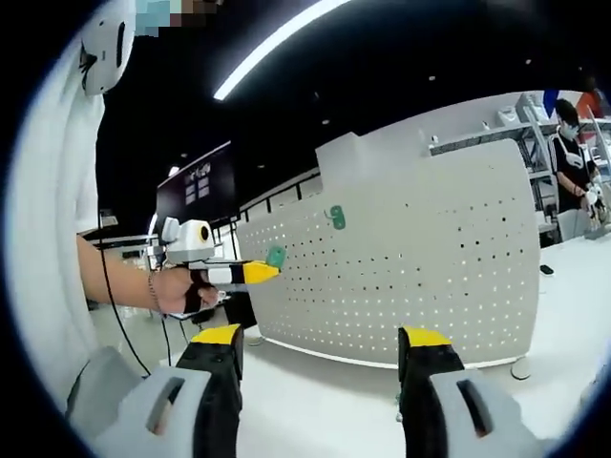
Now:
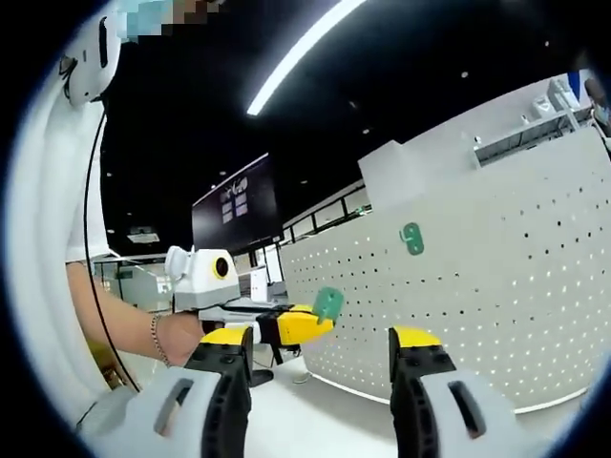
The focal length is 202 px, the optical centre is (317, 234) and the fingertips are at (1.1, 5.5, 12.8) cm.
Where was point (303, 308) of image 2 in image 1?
[259, 261]
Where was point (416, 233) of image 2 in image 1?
[340, 212]
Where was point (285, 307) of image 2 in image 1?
[244, 260]
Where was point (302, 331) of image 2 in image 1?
[258, 273]
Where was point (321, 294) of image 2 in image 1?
[271, 251]
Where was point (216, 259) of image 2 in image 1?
[200, 226]
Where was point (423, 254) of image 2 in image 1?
[346, 229]
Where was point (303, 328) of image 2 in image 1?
[259, 271]
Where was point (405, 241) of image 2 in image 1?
[331, 219]
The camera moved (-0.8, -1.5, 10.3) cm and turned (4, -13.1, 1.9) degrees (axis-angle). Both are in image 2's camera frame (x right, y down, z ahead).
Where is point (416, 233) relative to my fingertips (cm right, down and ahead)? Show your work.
In image 1: (340, 212)
Lens distortion: too large to triangulate
Depth by eye ~ 25.3 cm
Right of the camera ~ 13.6 cm
Down from the camera ~ -0.1 cm
From the fingertips = (right, down, depth) - fingertips = (13.6, -0.1, 25.3) - (1.1, 5.5, 12.8) = (12.5, -5.6, 12.5) cm
Between the fingers? no
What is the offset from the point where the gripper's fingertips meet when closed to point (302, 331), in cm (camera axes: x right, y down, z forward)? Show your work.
In image 1: (258, 273)
Lens distortion: too large to triangulate
Depth by eye ~ 16.1 cm
Right of the camera ~ -1.3 cm
Down from the camera ~ 8.5 cm
From the fingertips = (right, down, depth) - fingertips = (-1.3, 8.5, 16.1) - (1.1, 5.5, 12.8) = (-2.4, 3.0, 3.3) cm
Between the fingers? no
